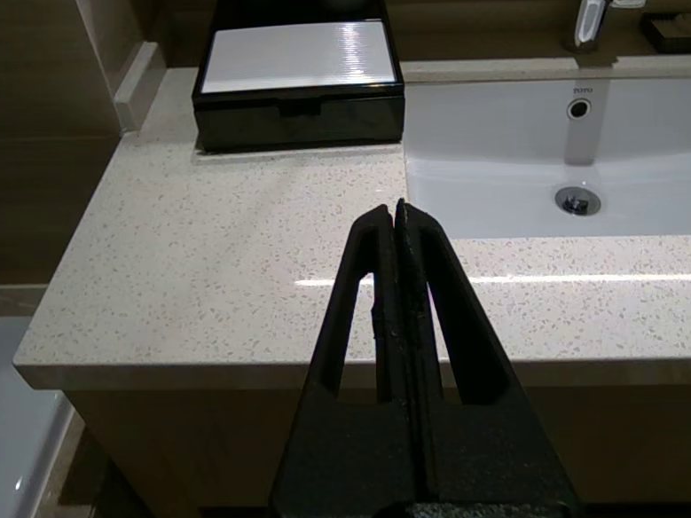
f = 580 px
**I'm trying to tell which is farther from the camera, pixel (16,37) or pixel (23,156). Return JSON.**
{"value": "pixel (23,156)"}

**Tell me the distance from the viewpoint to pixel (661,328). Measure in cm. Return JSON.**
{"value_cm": 43.9}

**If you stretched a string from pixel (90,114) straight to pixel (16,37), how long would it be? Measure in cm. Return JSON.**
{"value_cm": 9.9}

